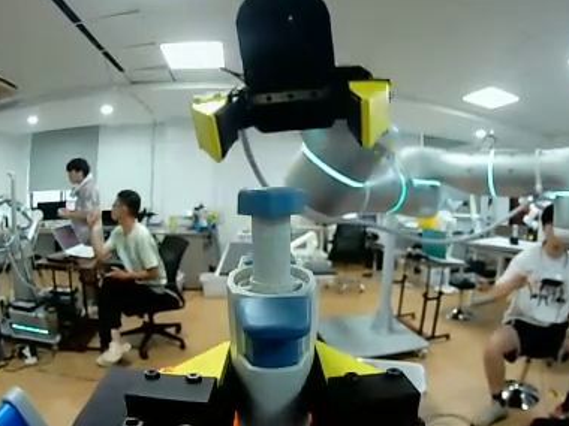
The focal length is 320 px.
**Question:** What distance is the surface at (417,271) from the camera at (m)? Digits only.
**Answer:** 4.44

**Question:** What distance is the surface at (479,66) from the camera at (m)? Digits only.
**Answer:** 2.65

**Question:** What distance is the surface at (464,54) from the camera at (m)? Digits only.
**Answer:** 2.48

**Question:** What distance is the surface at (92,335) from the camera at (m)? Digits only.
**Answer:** 2.21

